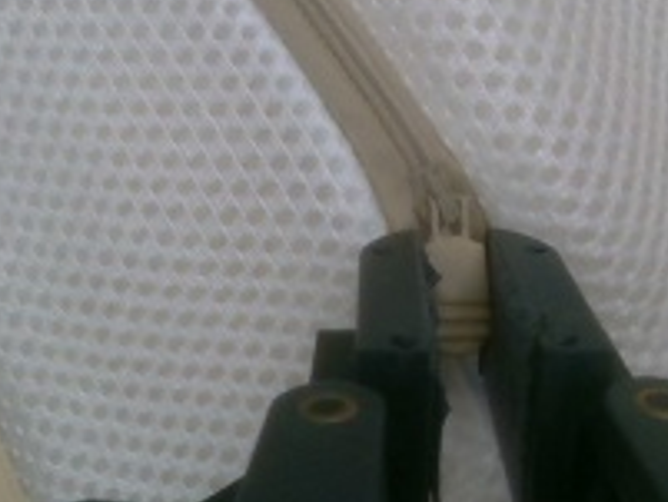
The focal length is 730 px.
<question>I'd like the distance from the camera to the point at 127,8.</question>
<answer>approx. 0.103m</answer>
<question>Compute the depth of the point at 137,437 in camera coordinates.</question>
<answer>approx. 0.097m</answer>
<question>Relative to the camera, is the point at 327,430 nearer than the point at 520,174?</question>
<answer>yes</answer>
